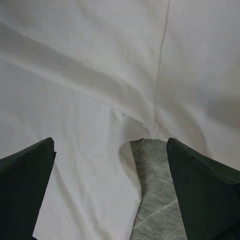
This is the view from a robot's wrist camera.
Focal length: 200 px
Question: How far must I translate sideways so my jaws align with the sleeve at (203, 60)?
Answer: 7.9 centimetres right

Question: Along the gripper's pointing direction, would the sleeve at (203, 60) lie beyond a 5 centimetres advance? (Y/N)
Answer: Y

